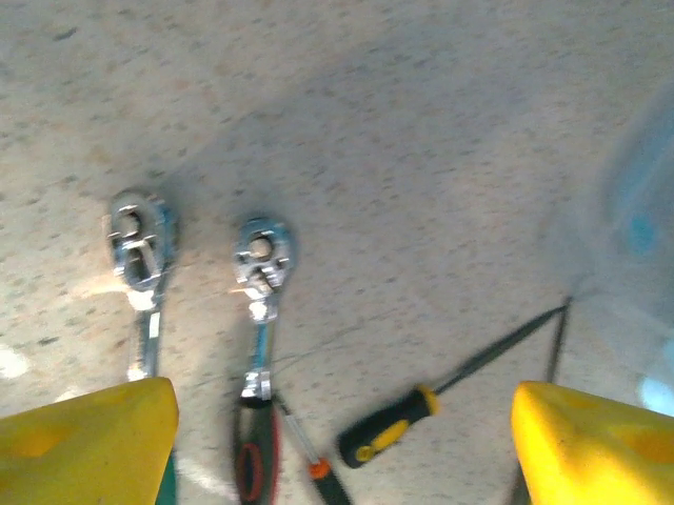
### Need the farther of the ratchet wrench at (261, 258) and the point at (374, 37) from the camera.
the point at (374, 37)

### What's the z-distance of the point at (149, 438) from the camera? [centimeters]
approx. 8.1 centimeters

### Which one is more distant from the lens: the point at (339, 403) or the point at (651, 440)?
the point at (339, 403)

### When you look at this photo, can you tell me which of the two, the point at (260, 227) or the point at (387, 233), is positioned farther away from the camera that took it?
the point at (387, 233)

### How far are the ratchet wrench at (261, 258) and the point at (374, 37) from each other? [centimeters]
approx. 12.2 centimeters

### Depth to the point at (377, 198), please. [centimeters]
approx. 21.1 centimeters

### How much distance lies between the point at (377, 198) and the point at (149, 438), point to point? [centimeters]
approx. 15.6 centimeters

